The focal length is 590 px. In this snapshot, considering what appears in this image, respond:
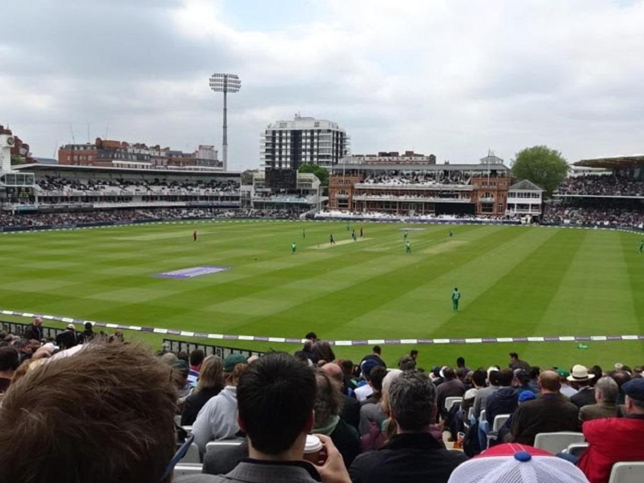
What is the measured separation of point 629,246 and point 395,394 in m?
60.1

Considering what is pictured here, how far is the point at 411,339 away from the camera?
22.2 meters

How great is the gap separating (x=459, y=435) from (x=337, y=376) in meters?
4.09

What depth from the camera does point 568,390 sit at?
10.1m

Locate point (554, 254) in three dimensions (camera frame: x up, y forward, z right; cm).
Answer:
(-110, 4922, 1945)

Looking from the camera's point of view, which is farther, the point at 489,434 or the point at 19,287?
the point at 19,287

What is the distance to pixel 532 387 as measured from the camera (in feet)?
32.4

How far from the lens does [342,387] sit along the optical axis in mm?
7531

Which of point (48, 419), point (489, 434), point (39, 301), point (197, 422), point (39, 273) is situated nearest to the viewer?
point (48, 419)

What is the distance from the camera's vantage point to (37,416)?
149 centimetres

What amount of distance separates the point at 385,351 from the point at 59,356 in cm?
1956

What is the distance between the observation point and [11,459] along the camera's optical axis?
4.80 ft

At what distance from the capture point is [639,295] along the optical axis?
31312 millimetres

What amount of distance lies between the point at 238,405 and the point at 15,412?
1.40 m

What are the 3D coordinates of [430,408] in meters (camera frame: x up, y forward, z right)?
(-1.12, 3.95, 0.73)

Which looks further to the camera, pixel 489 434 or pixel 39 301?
pixel 39 301

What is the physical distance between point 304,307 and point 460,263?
1876 centimetres

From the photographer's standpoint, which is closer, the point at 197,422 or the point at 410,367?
the point at 197,422

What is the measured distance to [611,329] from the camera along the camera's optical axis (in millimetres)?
24312

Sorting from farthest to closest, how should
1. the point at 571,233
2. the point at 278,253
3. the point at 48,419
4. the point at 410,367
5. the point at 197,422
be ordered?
the point at 571,233
the point at 278,253
the point at 410,367
the point at 197,422
the point at 48,419

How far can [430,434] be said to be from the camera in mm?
3855

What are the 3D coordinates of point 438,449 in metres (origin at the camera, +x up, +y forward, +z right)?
(-1.34, 3.80, 0.75)

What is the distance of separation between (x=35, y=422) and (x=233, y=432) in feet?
13.8
